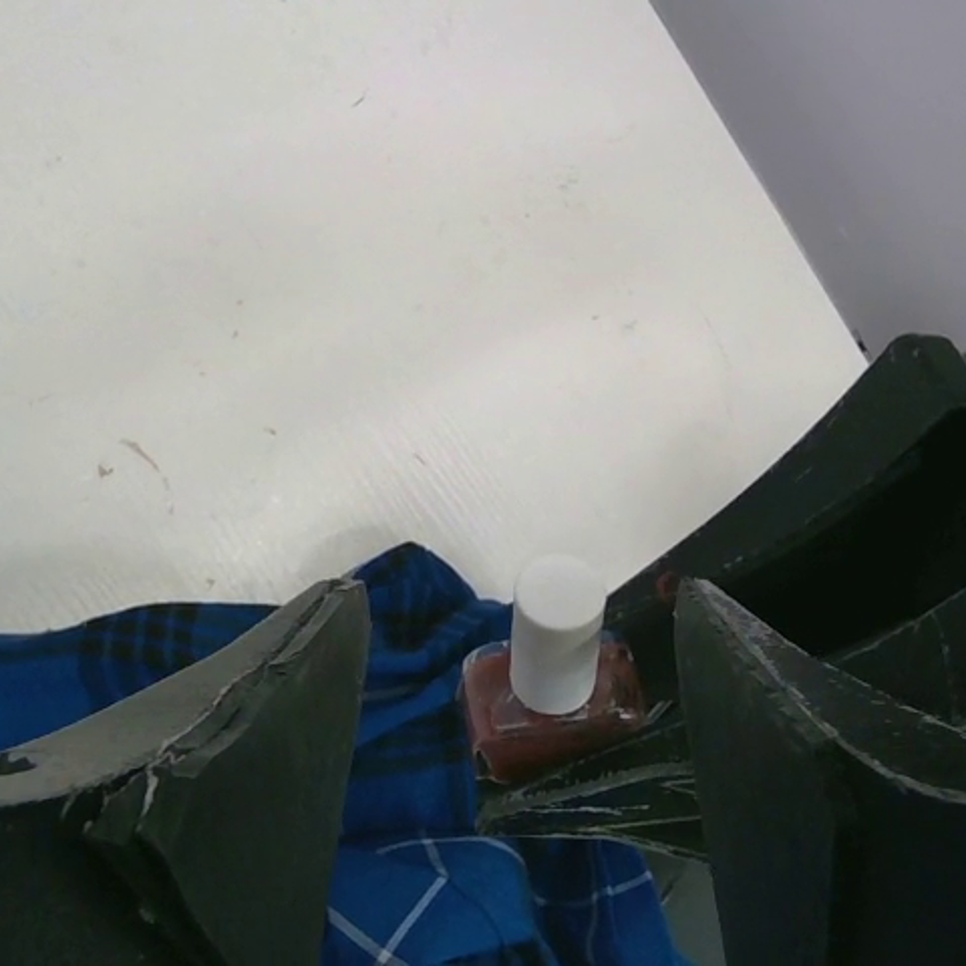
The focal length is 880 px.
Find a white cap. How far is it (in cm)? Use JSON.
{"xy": [562, 588], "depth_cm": 14.5}
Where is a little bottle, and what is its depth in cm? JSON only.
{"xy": [550, 693], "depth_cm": 15.8}
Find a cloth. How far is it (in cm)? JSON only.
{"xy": [449, 896], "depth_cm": 29.9}
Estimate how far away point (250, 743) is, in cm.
8.7
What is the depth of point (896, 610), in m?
0.172
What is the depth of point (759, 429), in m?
0.565
